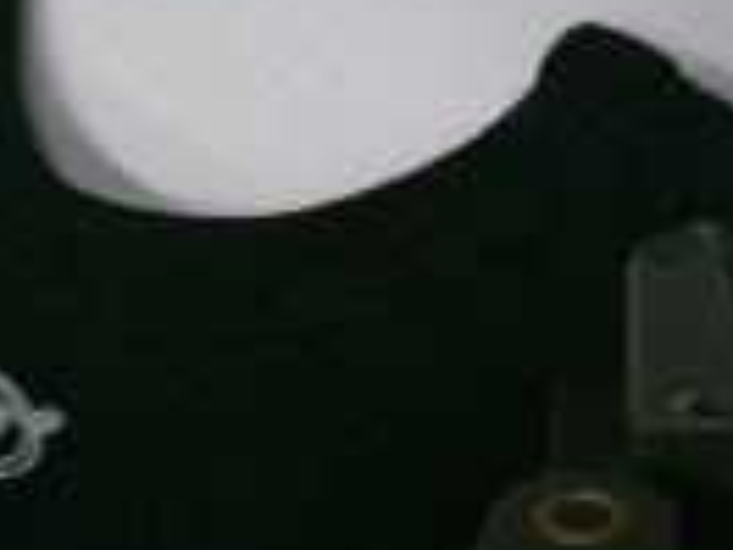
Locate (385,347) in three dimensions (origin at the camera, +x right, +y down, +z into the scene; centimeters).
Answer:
(0.2, 0.7, 11.7)

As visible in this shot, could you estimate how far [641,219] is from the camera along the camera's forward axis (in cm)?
11.0

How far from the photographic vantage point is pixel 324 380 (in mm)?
119

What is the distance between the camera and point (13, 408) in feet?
0.442

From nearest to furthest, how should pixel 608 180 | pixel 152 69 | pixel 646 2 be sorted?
1. pixel 608 180
2. pixel 646 2
3. pixel 152 69

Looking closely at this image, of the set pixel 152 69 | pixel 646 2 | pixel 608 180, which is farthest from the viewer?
pixel 152 69

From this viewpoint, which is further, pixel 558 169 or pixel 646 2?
pixel 646 2

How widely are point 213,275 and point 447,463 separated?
3.9cm

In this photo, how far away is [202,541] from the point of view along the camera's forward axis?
0.115 m

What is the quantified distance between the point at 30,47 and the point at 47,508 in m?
0.075

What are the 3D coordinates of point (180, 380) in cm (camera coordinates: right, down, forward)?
(-1.7, 1.0, 12.7)

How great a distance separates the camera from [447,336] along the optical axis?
114 mm

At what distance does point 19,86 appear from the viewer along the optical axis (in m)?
0.169

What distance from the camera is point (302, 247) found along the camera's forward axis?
0.130m

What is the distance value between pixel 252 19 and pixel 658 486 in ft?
0.345

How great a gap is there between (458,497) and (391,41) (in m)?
0.071

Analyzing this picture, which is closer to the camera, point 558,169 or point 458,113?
point 558,169

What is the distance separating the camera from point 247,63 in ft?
0.529

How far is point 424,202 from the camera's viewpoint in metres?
0.126

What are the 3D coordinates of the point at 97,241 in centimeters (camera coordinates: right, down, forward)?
(-2.9, -0.4, 14.3)

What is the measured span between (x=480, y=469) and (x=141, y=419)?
3.8 centimetres
